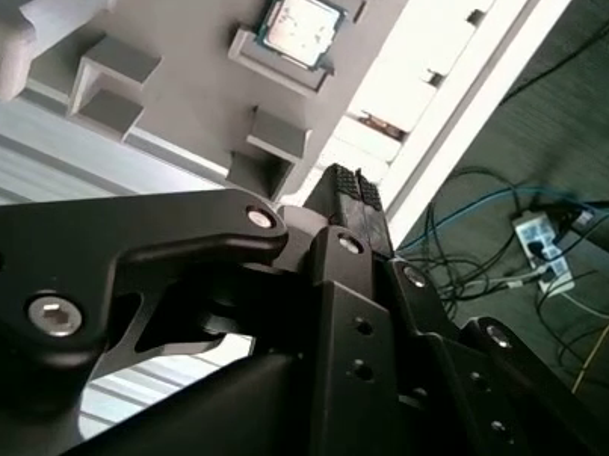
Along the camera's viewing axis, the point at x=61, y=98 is 0.37 meters out.
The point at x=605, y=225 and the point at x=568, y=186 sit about 0.13 meters from each other.
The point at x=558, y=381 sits 0.11 meters from the camera.
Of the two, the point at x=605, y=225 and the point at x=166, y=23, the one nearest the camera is the point at x=166, y=23.
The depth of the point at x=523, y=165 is 1.29 meters.
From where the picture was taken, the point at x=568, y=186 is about 1.31 meters away.
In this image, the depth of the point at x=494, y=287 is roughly 1.46 meters.
